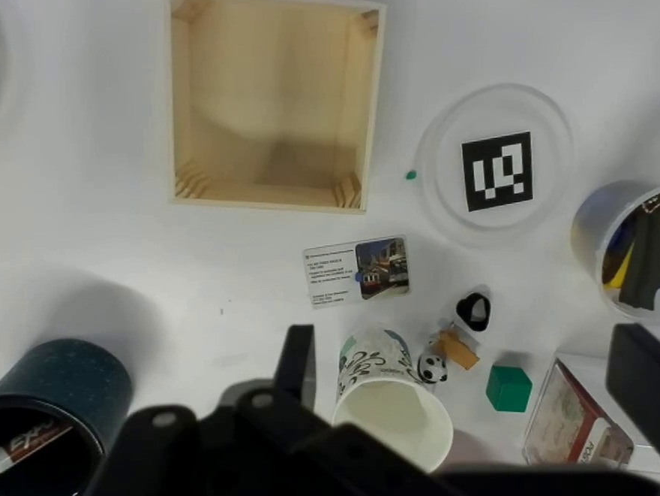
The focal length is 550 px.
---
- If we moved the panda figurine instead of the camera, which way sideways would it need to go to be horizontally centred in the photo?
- left
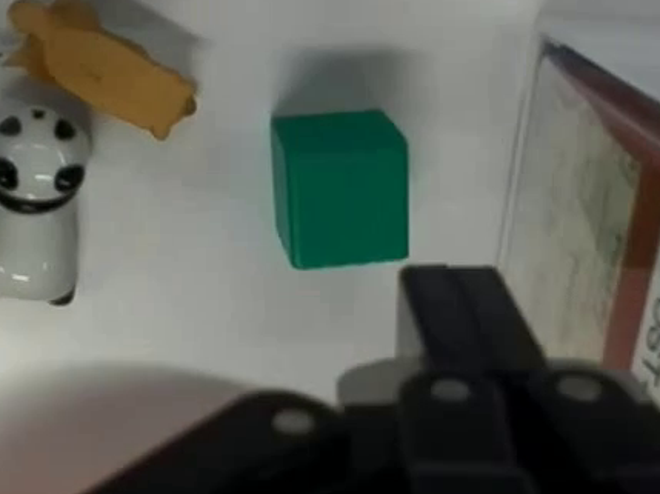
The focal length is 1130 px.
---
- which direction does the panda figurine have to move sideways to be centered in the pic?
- right
